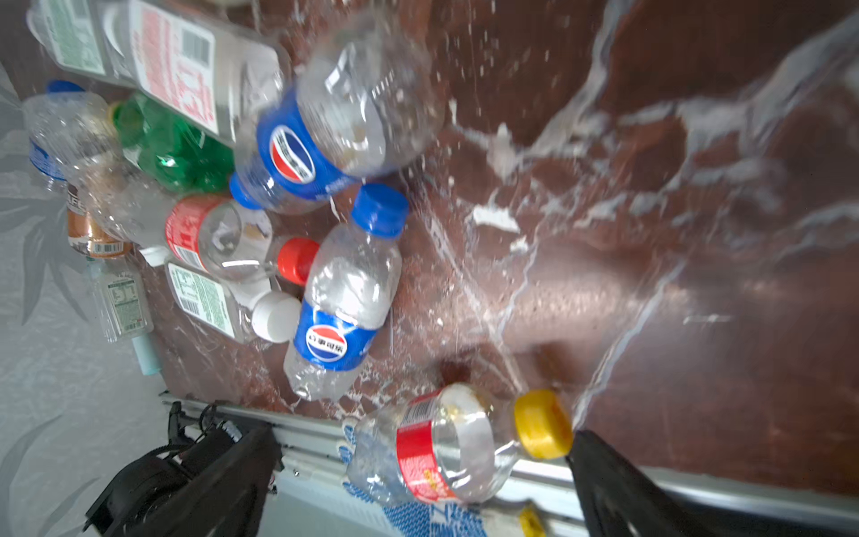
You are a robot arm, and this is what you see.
To grasp the yellow cap at pixel 544,426, the jaws have to slide right.
The arm's lateral step to align the jaws with the white cap at pixel 275,314 is 116 mm left.
The lateral shift required before the jaws line up with the green bottle is 174 mm left.
The up/down offset of the green bottle from the tool axis, in the gripper's frame, is 57 mm up.
The white cap at pixel 275,314 lies ahead of the gripper tips, along the gripper axis, by 150 mm.
